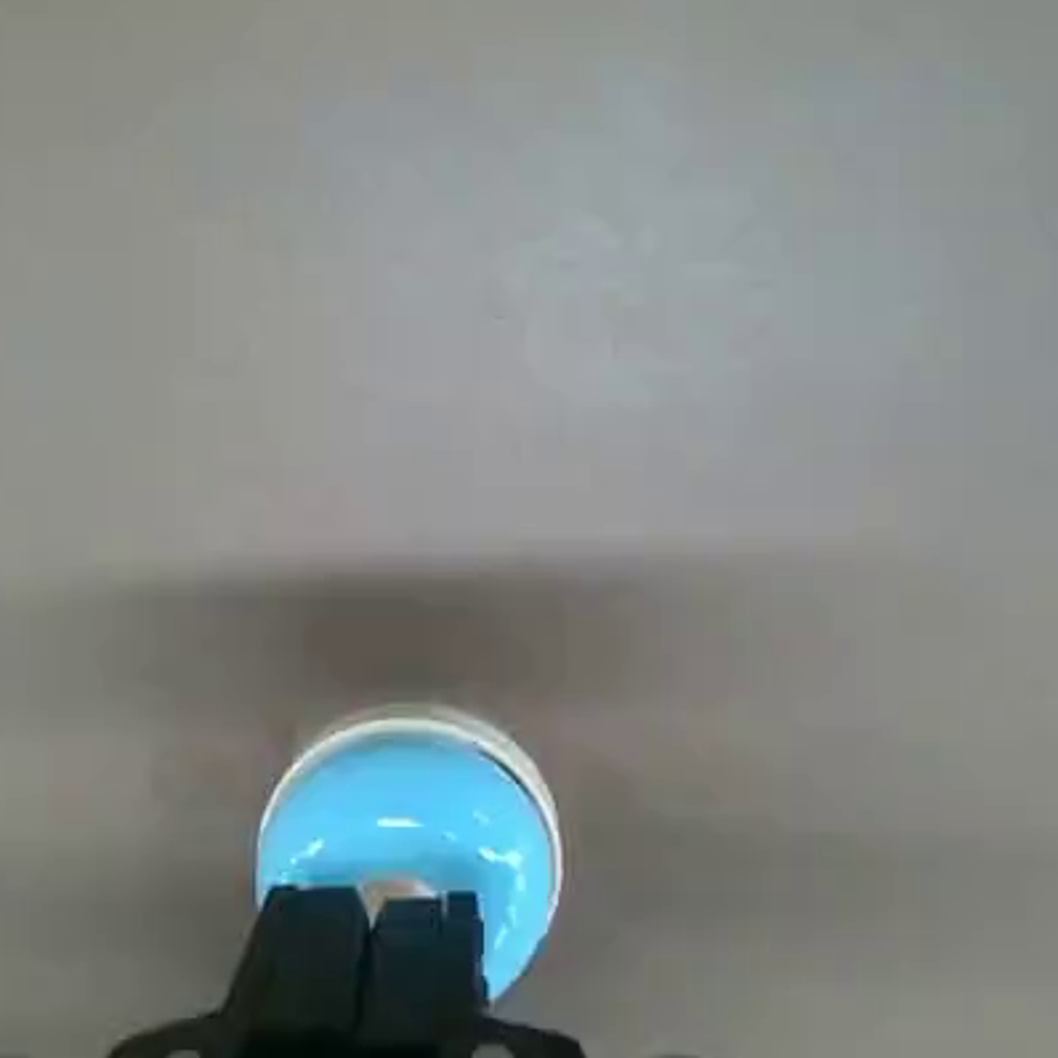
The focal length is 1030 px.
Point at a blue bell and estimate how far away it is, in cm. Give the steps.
Pixel: (408, 828)
Edge pixels: (282, 777), (558, 888)
Apparent size = sqrt((558 - 282)^2 + (888 - 777)^2) = 297 px
Physical size: about 5.9 cm
Depth = focal length * physical size / apparent size = 1030 * 5.9 / 297 = 20.5 cm
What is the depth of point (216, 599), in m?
0.211
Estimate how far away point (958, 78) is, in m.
0.189
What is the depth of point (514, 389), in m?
0.202
